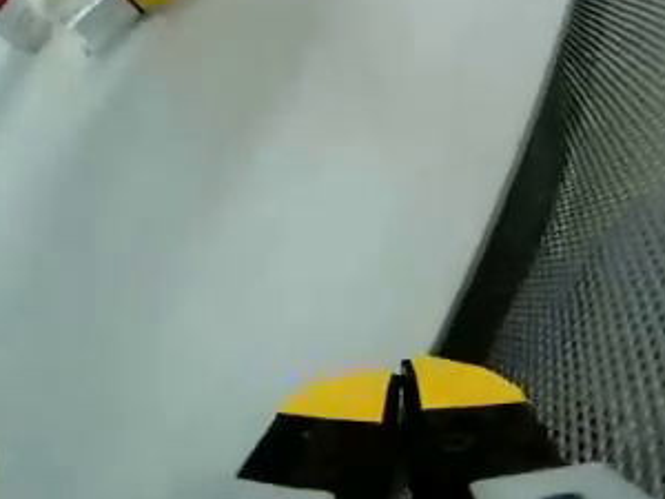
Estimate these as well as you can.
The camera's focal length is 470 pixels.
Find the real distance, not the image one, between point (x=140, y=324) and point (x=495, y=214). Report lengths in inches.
Approx. 5.4 inches.
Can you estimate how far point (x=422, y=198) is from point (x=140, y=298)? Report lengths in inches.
Approx. 4.5 inches.
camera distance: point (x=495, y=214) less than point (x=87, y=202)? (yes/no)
Yes.
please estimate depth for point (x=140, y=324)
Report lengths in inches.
Approx. 6.8 inches.
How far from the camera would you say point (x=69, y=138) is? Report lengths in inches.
Approx. 8.5 inches.
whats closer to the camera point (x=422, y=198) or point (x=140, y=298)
Point (x=422, y=198).
